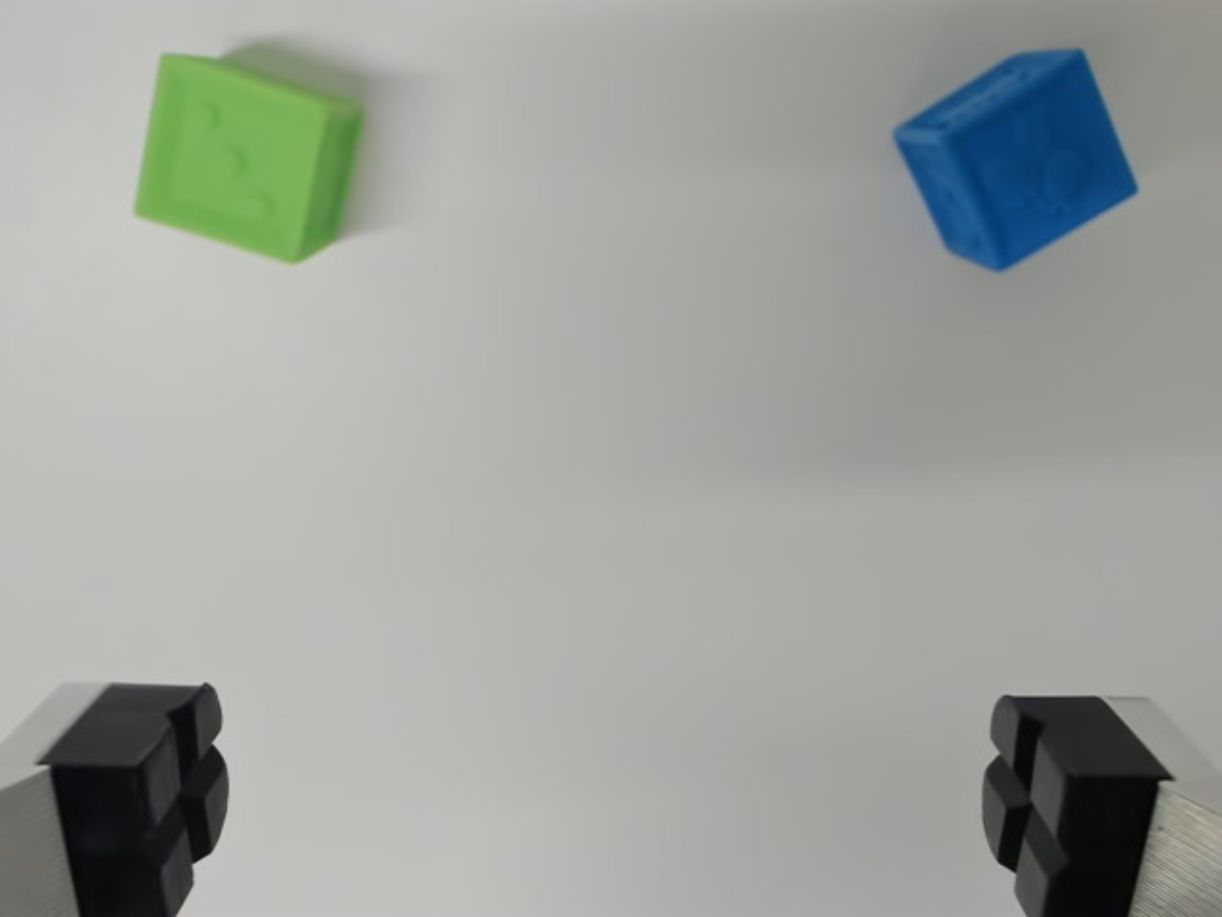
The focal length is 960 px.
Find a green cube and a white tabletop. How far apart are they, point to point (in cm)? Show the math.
Green cube: at (249, 153), depth ≈ 32.4 cm
White tabletop: at (611, 478), depth ≈ 41.9 cm
Offset in the image plane ≈ 16.2 cm
Depth offset = 41.9 − 32.4 = 9.5 cm
Straight-line distance = √(offset in the image plane² + depth offset²) = √(16.2² + 9.5²) = 18.8 cm
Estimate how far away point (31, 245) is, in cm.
37.7
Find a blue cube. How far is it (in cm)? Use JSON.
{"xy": [1016, 157], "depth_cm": 33.5}
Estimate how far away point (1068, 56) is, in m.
0.33
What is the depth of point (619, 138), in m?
0.37
